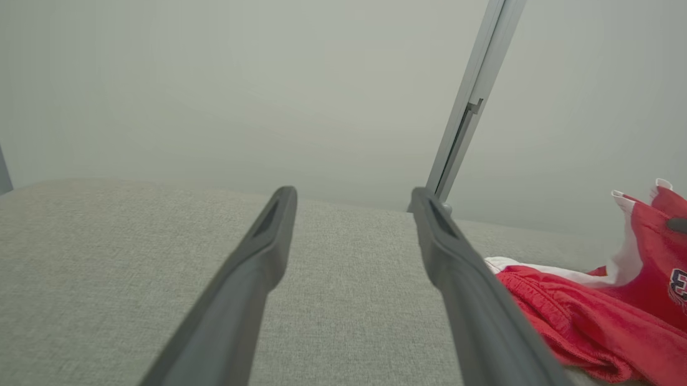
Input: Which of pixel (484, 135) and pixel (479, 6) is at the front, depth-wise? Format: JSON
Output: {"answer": "pixel (479, 6)"}
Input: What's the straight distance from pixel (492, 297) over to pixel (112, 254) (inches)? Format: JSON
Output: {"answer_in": 12.7}
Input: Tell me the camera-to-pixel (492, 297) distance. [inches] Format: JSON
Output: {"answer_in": 2.6}
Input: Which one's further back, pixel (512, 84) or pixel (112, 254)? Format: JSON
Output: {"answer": "pixel (512, 84)"}
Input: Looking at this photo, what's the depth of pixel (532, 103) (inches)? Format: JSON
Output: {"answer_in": 24.8}
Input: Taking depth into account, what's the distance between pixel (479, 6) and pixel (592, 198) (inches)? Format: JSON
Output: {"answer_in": 22.5}
